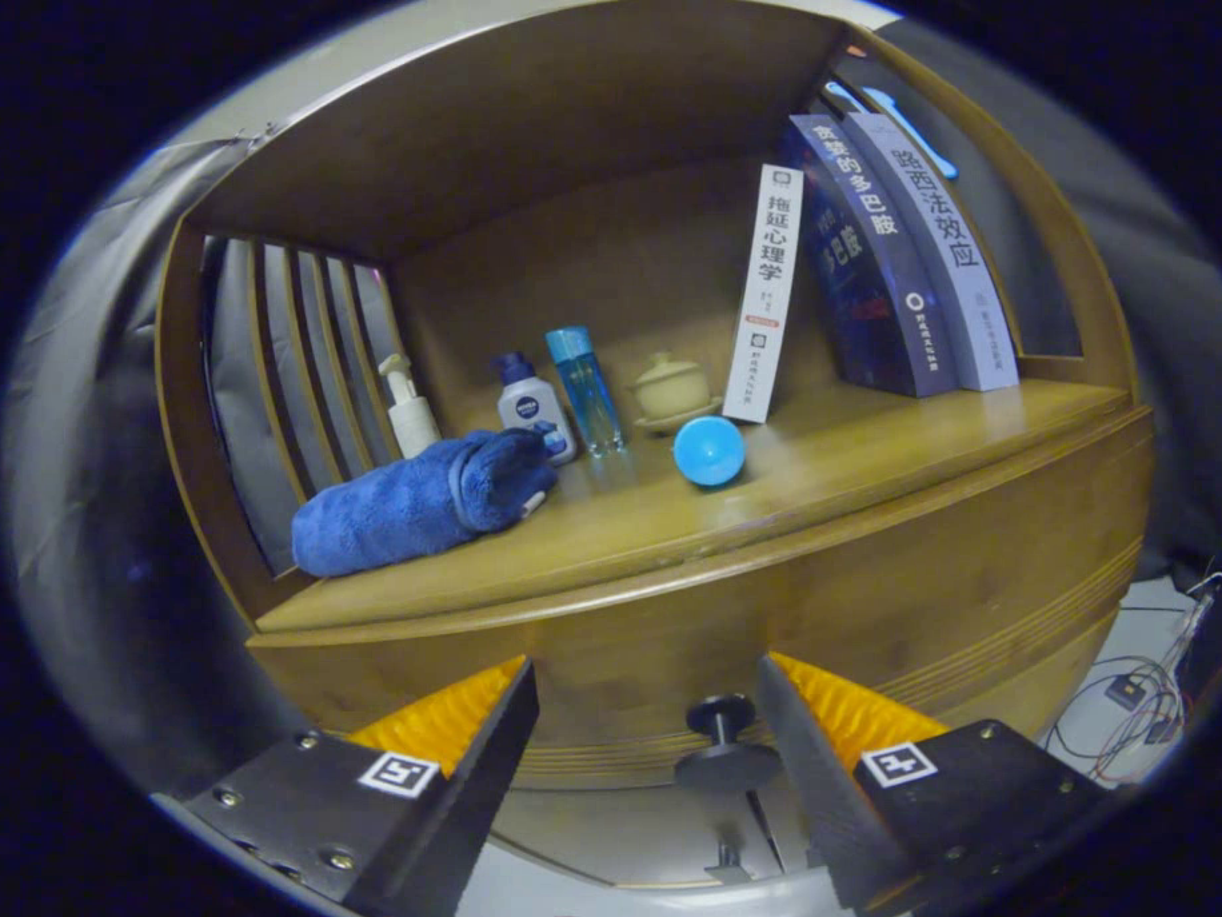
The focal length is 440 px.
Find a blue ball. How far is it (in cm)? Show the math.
Location: (710, 450)
Endpoints: (677, 465), (741, 439)
Size in the image = √((741 - 677)² + (465 - 439)²) = 69 px
Real size ≈ 3.1 cm
Depth = focal length · real size / size in the image = 440 · 3.1 / 69 = 19.8 cm
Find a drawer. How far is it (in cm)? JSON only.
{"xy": [961, 587], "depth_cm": 13.3}
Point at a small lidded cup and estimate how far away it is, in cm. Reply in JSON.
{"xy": [671, 390], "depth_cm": 36.1}
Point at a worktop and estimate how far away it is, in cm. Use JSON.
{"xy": [853, 447], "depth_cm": 18.4}
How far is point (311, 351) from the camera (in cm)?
27.9
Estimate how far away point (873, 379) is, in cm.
31.6
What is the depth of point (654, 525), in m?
0.168
